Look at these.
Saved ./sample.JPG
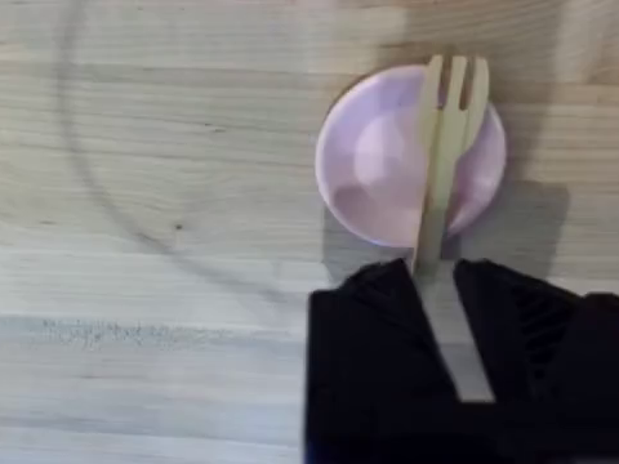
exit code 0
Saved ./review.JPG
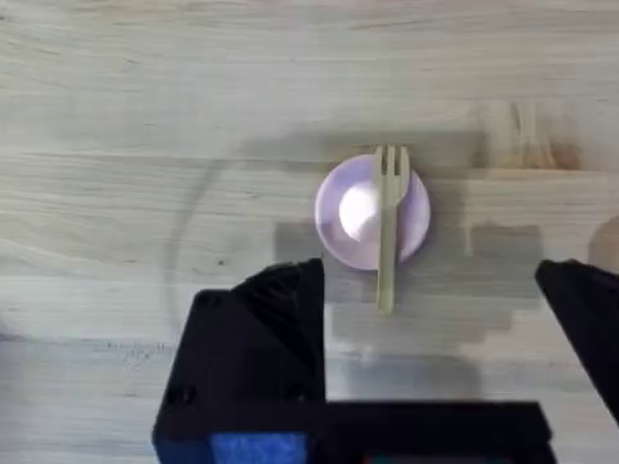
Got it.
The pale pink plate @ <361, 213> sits 33cm from the camera.
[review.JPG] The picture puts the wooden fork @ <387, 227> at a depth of 32cm.
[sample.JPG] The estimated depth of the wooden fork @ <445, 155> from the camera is 20cm.
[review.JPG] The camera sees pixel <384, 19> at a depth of 32cm.
